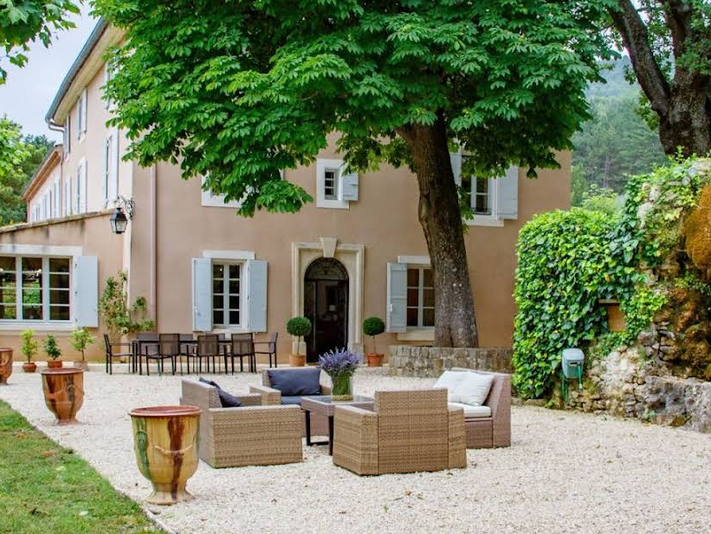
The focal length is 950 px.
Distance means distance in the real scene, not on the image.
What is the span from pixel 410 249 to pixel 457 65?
24.3 feet

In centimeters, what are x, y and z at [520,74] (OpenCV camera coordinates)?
(234, -272, 1341)

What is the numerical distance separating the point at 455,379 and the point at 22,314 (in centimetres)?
1184

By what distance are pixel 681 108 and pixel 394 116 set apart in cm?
690

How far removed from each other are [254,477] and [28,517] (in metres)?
2.06

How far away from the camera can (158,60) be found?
1448cm

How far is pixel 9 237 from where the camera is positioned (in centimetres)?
1835

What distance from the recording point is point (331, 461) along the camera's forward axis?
8.14m

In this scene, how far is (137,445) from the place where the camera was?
20.6 feet

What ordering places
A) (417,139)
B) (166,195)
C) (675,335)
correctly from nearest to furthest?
(675,335) → (417,139) → (166,195)

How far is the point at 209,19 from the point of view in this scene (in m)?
14.2

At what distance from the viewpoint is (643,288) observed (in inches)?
432

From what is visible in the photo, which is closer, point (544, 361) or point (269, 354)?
point (544, 361)

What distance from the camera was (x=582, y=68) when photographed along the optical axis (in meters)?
13.2

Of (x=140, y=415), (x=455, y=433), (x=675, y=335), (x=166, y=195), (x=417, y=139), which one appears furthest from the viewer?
(x=166, y=195)

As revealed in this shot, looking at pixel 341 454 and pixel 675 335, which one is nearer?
pixel 341 454

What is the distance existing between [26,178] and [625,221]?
3839 cm

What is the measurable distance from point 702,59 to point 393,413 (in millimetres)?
12054

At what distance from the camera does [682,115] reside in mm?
17709

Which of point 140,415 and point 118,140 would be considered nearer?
point 140,415

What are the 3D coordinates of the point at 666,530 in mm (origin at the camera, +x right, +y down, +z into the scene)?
(1830, 1550, 5641)

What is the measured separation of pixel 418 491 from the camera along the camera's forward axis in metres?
6.83

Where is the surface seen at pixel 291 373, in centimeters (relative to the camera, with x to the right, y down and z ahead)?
(-64, 106, 959)
